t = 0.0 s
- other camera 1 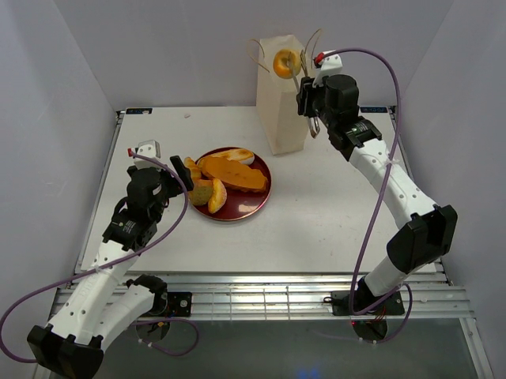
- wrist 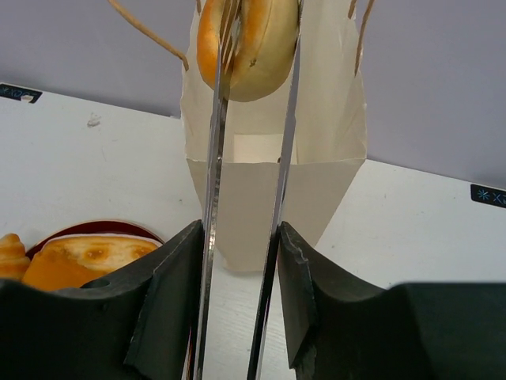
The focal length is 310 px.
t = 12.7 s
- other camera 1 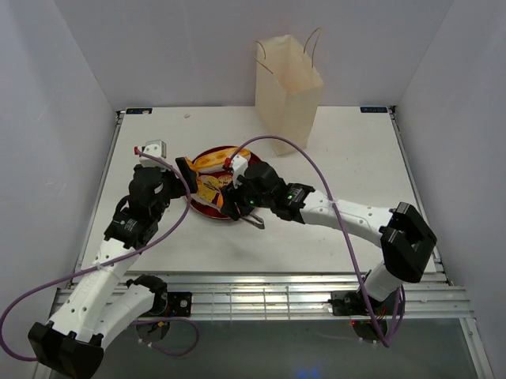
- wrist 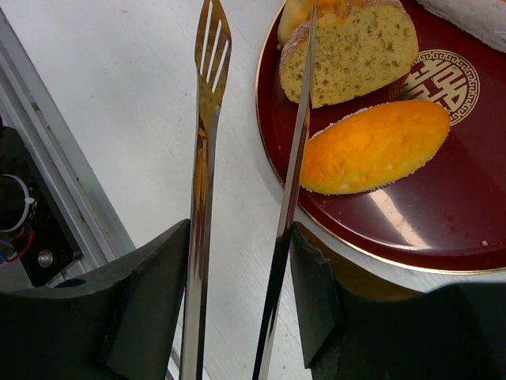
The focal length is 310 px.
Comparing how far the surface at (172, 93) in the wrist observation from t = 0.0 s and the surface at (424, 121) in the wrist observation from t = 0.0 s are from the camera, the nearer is the surface at (424, 121) in the wrist observation from t = 0.0 s.
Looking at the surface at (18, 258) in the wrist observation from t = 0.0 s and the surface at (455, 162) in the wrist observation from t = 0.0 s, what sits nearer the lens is the surface at (18, 258) in the wrist observation from t = 0.0 s.
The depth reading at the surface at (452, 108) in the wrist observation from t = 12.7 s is 26 centimeters.
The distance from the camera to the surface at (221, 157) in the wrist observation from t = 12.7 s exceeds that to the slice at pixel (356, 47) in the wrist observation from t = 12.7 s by 7 centimeters.
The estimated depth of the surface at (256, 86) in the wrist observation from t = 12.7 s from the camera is 28 centimeters.
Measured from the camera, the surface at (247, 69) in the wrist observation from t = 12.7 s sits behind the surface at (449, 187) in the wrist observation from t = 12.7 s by 6 centimeters.
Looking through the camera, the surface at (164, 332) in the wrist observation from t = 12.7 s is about 11 centimeters away.
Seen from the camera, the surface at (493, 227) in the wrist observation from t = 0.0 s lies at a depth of 50 centimeters.
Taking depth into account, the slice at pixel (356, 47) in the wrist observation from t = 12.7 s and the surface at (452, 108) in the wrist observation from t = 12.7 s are 10 centimeters apart.
